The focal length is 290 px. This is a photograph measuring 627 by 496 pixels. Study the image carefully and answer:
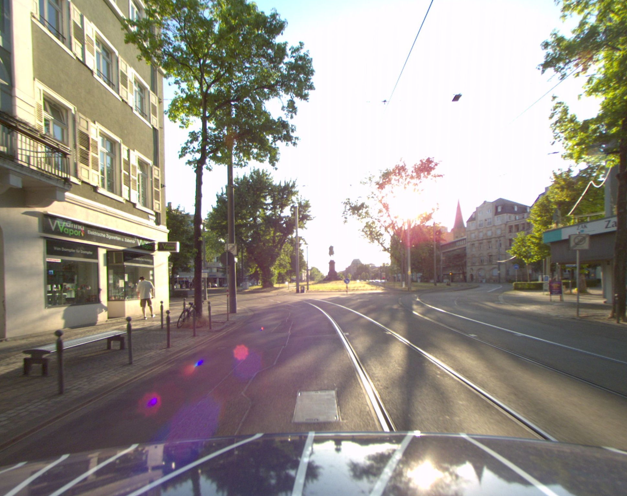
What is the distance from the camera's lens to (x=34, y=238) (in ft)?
29.0

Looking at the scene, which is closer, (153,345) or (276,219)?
(153,345)

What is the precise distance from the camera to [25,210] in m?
8.62

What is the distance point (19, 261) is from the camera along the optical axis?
8.33 meters

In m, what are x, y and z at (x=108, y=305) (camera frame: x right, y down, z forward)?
(-8.81, 2.50, 12.43)

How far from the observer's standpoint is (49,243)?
9.24 m

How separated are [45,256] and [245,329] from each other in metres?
6.56

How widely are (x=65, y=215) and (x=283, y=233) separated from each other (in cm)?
3953

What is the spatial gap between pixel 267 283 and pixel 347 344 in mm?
44323

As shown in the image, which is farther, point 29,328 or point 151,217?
point 151,217

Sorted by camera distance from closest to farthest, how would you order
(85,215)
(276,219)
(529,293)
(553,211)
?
(85,215), (553,211), (529,293), (276,219)

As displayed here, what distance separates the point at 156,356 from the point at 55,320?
16.8 ft

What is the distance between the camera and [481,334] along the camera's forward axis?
31.0ft

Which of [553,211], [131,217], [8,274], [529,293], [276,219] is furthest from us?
[276,219]

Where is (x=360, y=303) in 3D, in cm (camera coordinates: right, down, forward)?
(357, 425, 2193)

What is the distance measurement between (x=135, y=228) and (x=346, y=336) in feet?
36.0

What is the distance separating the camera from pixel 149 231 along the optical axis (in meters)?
14.8

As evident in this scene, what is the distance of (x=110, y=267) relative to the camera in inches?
513

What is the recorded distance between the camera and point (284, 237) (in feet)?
164

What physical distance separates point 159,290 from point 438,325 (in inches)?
536

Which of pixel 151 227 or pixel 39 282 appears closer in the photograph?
pixel 39 282

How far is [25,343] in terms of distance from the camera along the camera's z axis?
7.98 metres

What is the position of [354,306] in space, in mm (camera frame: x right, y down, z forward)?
(2765, 3972, 19348)
